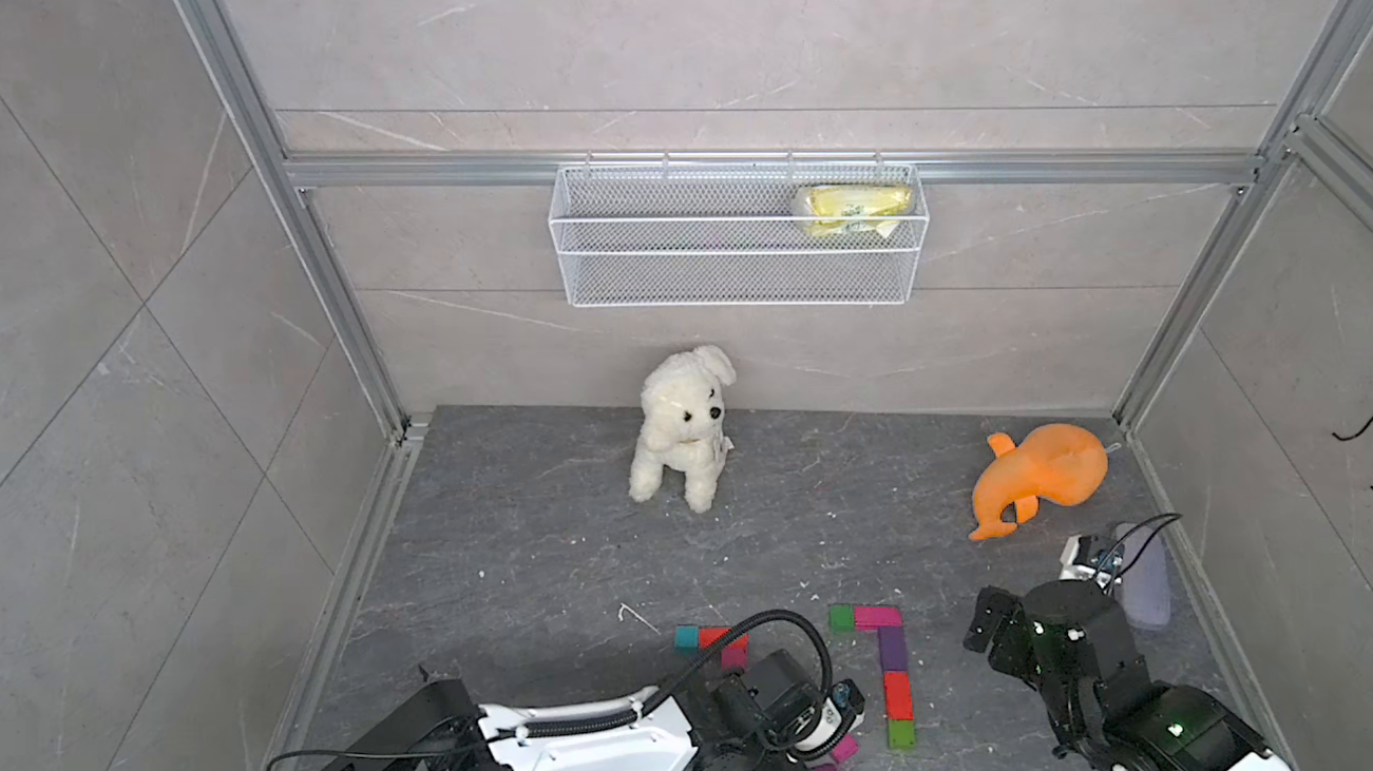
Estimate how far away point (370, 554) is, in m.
1.09
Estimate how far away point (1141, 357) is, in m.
1.18
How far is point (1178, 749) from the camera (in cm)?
51.6
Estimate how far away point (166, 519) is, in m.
0.77
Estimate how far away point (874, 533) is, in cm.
109.3
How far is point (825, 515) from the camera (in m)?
1.11
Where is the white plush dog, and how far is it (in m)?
(683, 413), 0.987 m
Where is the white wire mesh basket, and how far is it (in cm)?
(623, 217), 93.8 cm
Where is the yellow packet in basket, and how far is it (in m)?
(836, 209), 0.868 m
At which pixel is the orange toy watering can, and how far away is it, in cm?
(1059, 464), 108.2 cm
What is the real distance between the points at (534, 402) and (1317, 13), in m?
1.09
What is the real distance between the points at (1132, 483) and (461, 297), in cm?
102.8
